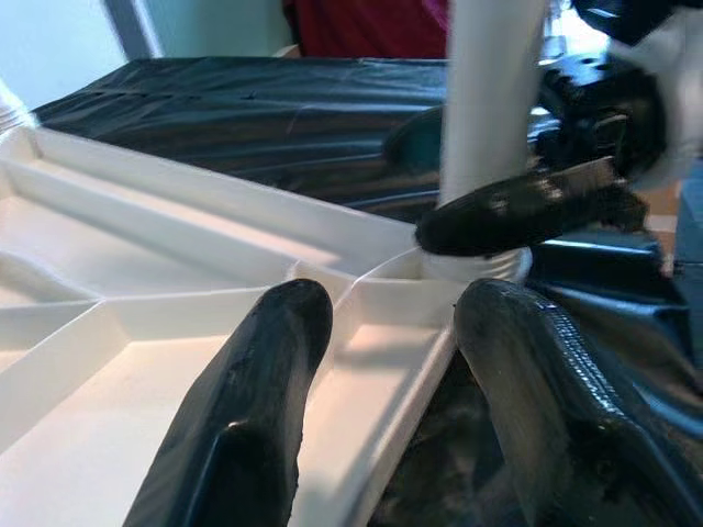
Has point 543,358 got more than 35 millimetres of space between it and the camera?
yes
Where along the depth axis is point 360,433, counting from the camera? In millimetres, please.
about 163 millimetres
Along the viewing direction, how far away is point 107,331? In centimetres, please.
about 20.5 centimetres
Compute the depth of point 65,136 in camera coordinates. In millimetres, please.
about 350 millimetres
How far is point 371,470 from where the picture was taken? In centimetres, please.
about 15.0 centimetres
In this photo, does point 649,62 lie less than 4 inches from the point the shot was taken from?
no
